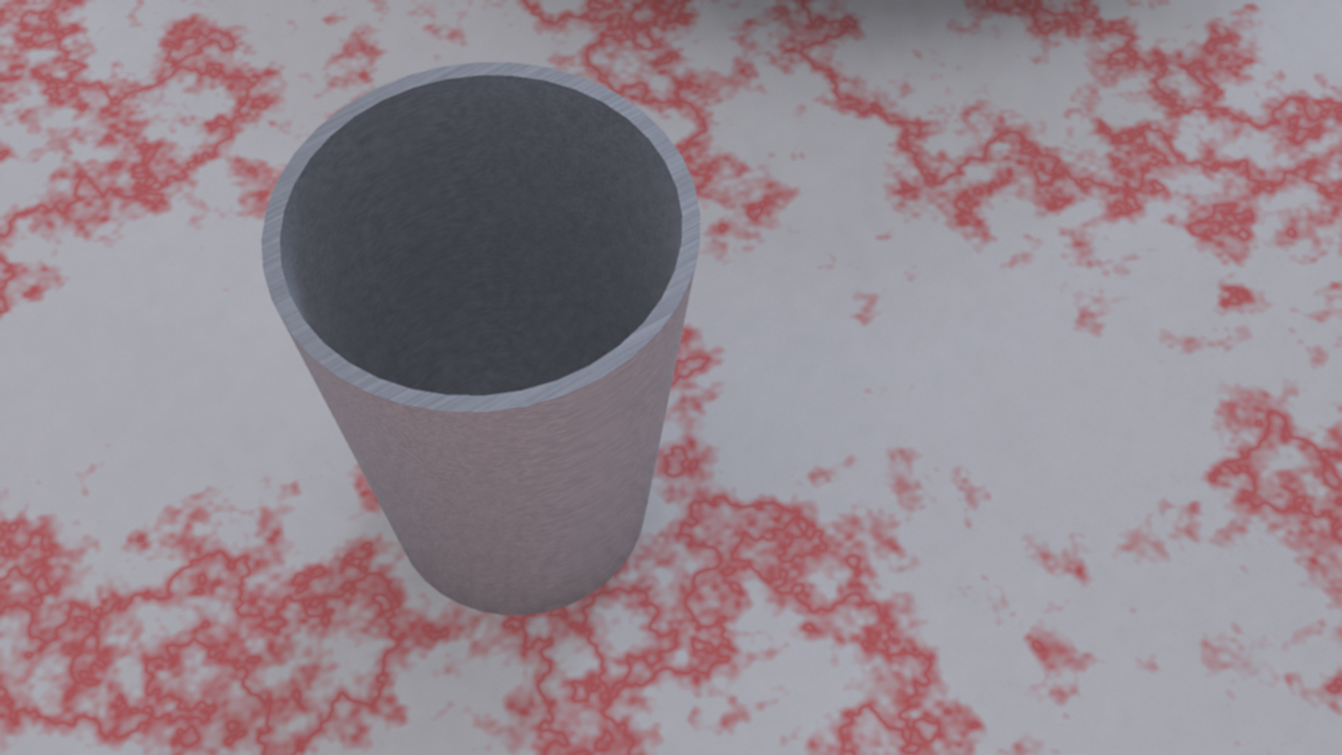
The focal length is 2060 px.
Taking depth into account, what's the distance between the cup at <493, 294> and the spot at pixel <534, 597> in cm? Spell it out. six centimetres
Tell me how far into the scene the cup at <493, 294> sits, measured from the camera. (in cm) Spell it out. forty centimetres
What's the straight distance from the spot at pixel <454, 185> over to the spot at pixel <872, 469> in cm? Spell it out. eleven centimetres
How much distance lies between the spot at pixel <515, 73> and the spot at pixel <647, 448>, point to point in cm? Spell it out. seven centimetres
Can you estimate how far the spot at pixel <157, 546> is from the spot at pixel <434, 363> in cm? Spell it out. seven centimetres
